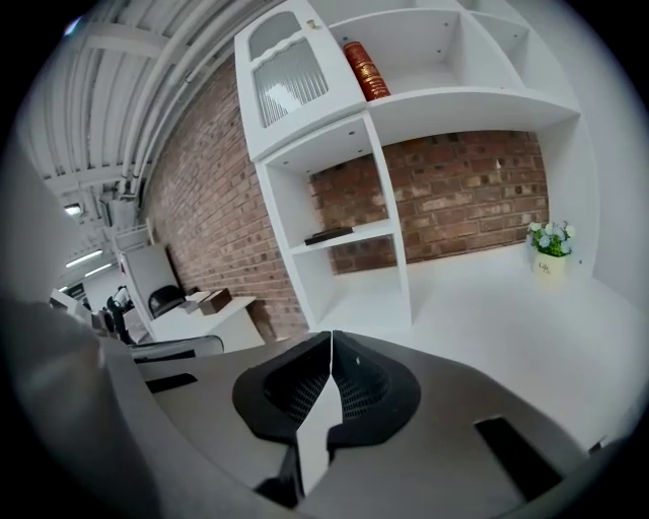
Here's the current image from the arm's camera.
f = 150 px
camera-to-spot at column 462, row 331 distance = 10.1 inches
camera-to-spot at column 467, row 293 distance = 13.8 inches
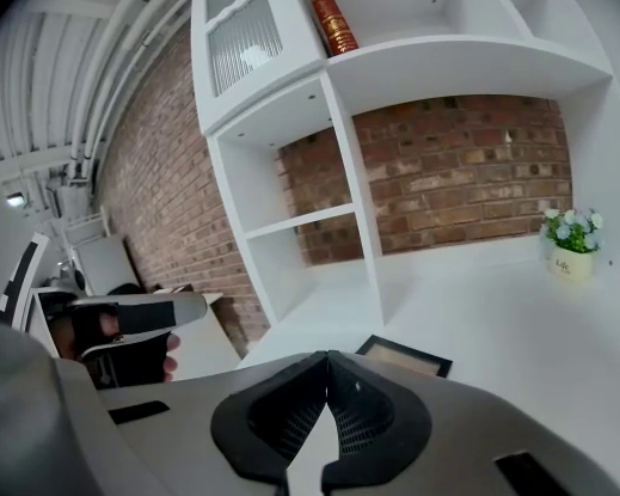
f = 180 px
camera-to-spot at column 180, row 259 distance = 43.4 inches
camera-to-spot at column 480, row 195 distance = 16.1 inches
